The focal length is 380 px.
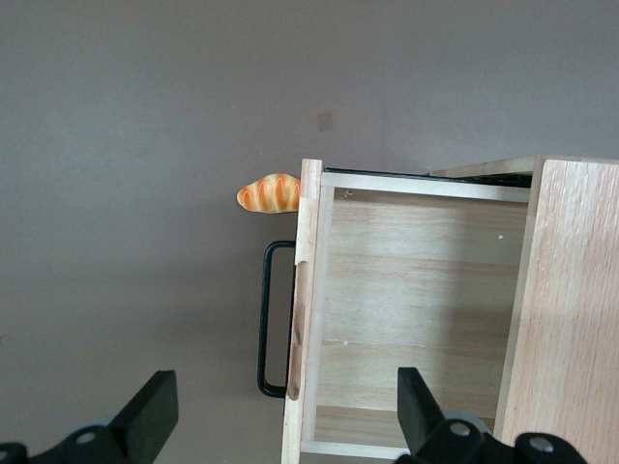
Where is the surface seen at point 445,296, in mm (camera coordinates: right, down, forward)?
(152, 67, 430)

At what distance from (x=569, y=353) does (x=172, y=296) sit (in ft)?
1.876

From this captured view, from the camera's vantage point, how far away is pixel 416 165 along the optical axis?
617 mm

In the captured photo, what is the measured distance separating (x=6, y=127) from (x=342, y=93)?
1.841ft

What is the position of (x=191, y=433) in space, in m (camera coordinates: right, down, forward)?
(-0.222, 0.360, 0.686)

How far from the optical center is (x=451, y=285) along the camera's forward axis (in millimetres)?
428

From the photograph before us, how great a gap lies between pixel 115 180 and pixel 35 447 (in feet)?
1.720

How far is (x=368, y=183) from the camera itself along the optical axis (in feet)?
1.150

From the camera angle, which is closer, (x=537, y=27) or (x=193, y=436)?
(x=537, y=27)

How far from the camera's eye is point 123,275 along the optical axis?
65.0 centimetres

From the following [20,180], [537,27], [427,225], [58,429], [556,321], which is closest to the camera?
[556,321]

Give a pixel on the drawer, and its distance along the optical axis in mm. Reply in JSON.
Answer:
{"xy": [416, 290], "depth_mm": 430}

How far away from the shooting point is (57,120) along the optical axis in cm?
61.9

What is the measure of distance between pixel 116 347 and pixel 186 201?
0.294 metres

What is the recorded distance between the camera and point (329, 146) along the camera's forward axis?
61.6 centimetres

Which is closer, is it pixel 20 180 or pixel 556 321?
pixel 556 321

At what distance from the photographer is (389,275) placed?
0.428 m

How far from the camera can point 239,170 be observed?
623mm
